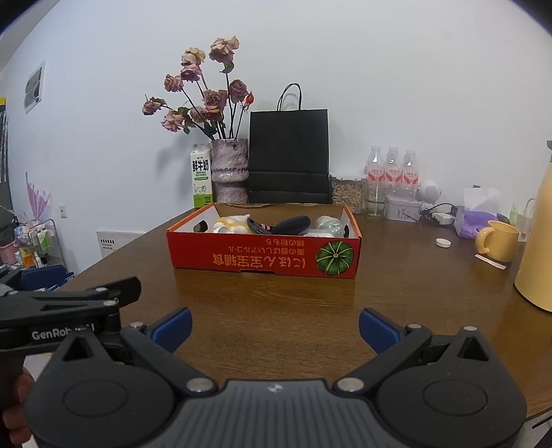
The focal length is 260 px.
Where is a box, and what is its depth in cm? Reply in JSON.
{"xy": [194, 247], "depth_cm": 42.4}
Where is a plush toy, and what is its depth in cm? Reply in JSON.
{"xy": [227, 224], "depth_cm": 51.8}
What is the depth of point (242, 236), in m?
0.40
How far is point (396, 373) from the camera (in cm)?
5.9
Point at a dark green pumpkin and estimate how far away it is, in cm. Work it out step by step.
Pixel: (334, 257)
Opposite edges: (321, 270), (348, 244)
Size in the image = √((348 − 321)² + (270 − 244)²) = 37 px
Physical size ≈ 6.0 cm
Depth = focal length × physical size / size in the image = 260 × 6.0 / 37 = 42.2 cm
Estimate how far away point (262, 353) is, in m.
0.26
